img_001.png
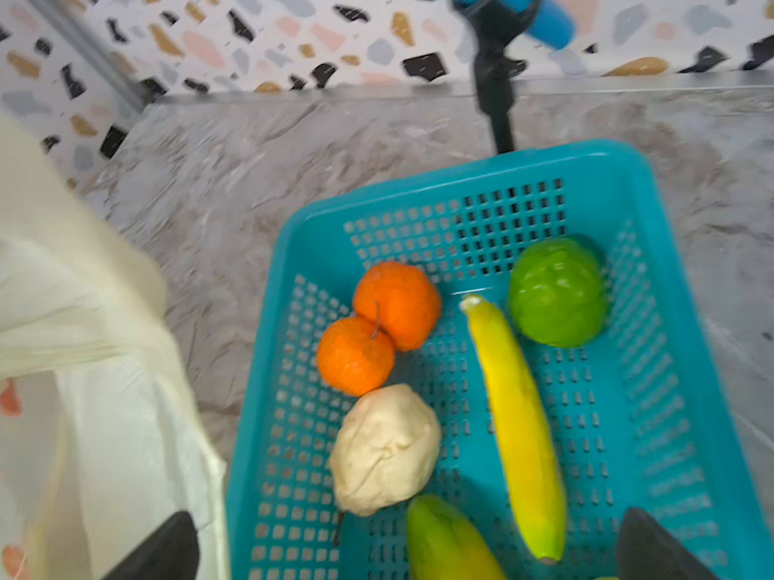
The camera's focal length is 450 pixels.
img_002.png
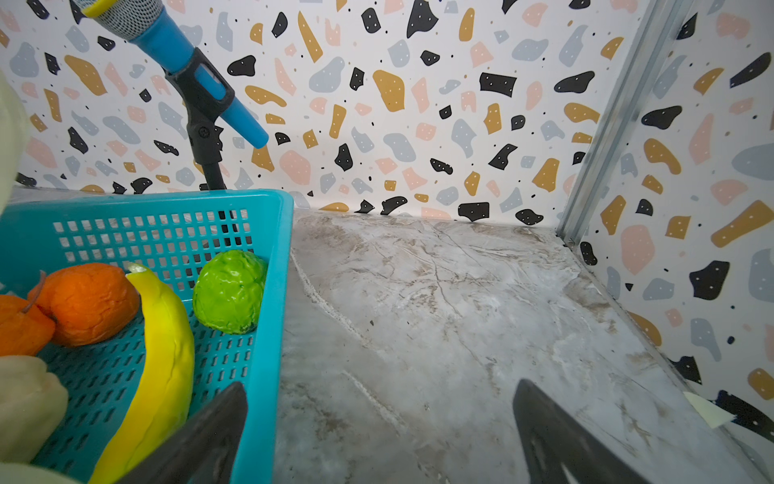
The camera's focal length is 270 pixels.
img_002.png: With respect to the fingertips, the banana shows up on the left side of the frame.
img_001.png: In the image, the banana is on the right.
